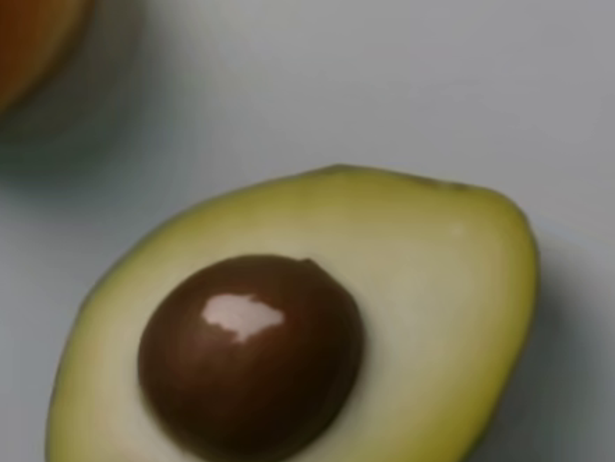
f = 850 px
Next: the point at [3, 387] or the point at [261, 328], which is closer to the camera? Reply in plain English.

The point at [261, 328] sits closer.

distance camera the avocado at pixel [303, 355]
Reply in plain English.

Looks like 13.6cm.

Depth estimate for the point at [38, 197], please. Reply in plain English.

Around 19.3cm.

